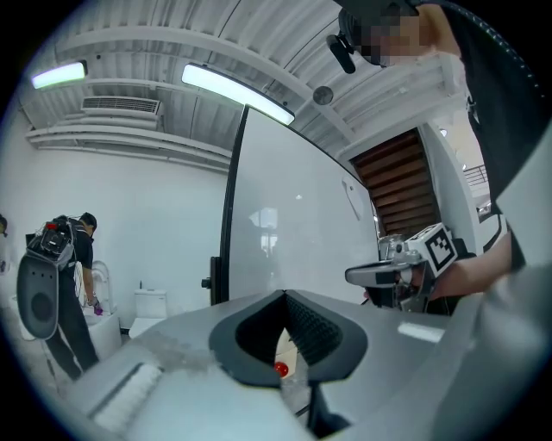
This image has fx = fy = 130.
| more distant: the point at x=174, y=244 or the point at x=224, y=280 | point at x=174, y=244 |
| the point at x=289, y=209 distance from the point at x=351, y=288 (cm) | 53.2 |
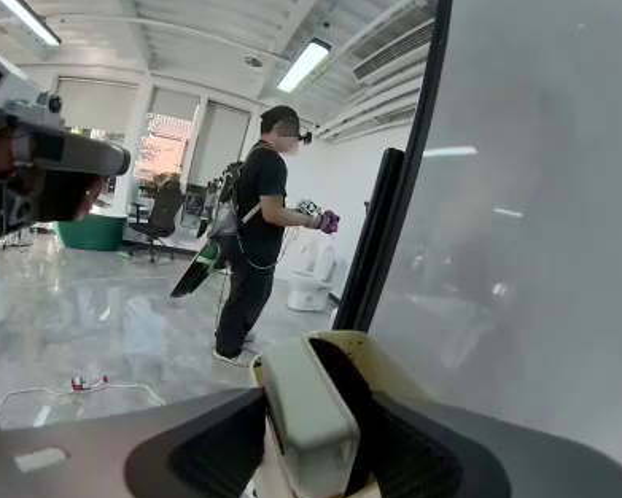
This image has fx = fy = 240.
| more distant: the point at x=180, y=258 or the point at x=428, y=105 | point at x=180, y=258 |
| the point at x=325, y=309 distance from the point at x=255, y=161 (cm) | 207.8 |
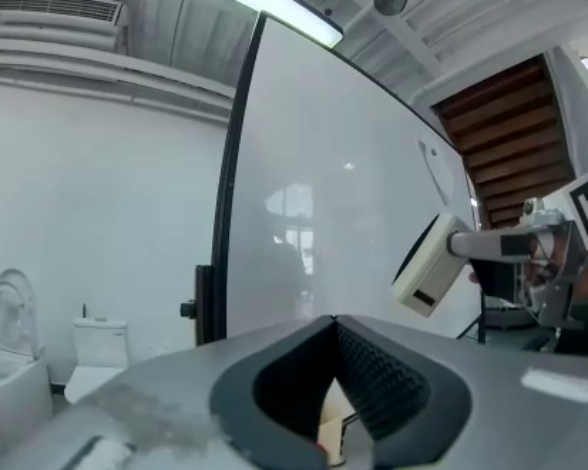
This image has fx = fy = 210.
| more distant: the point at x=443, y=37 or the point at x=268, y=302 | point at x=443, y=37 |
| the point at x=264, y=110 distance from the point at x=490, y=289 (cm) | 43.9 |
